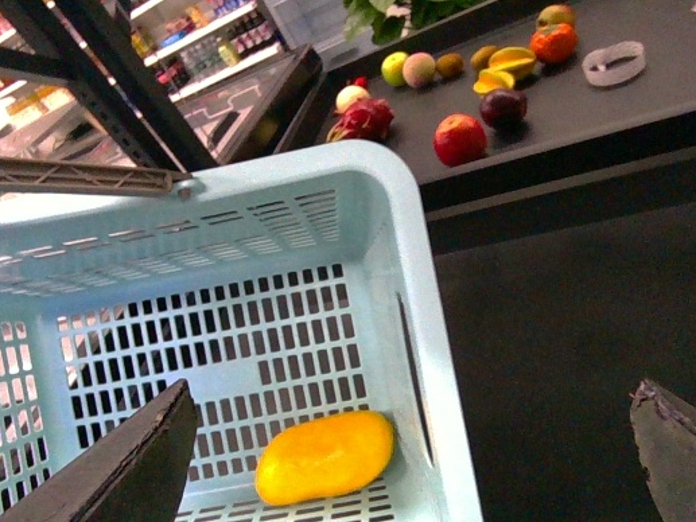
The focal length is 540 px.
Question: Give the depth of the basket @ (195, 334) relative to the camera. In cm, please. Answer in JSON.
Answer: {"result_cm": 49.9}

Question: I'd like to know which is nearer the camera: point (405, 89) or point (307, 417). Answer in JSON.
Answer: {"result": "point (307, 417)"}

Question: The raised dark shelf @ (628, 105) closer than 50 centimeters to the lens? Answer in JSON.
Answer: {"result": false}

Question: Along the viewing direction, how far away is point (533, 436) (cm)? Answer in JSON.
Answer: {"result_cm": 56.0}

